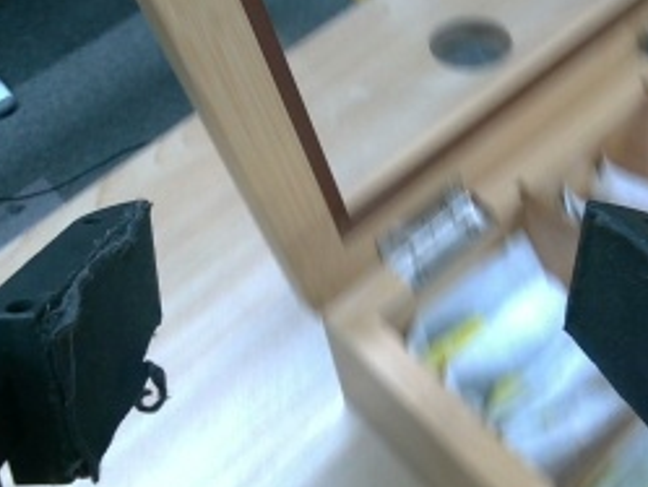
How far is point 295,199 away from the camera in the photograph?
152 mm

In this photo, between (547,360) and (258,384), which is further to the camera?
(258,384)

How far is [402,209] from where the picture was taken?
0.177 meters

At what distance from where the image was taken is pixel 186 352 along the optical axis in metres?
0.253

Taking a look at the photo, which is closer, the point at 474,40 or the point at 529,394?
the point at 529,394

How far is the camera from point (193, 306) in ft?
0.873

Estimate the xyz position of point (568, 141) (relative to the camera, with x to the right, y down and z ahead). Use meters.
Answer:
(0.086, -0.035, 0.197)

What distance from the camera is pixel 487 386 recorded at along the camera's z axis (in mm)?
185

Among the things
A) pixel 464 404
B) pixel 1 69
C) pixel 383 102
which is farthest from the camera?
pixel 1 69

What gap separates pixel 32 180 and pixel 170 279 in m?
1.175

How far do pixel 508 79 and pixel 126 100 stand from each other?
1363 mm

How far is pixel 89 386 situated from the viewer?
7.2cm

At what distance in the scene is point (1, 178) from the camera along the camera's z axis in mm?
1297

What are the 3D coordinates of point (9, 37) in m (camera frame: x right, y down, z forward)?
(-0.905, -0.591, 1.622)

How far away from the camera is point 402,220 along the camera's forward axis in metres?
0.178

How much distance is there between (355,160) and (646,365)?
0.814 feet

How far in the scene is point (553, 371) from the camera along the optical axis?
18.1cm

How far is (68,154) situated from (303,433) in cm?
126.9

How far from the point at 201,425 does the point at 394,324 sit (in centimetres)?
10.3

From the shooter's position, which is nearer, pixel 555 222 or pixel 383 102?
pixel 555 222

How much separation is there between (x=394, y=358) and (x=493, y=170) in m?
0.076

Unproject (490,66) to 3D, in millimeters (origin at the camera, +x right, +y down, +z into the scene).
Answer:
(98, -104, 333)

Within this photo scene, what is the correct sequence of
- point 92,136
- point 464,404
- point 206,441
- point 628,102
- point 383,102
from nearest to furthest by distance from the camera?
point 464,404 < point 628,102 < point 206,441 < point 383,102 < point 92,136
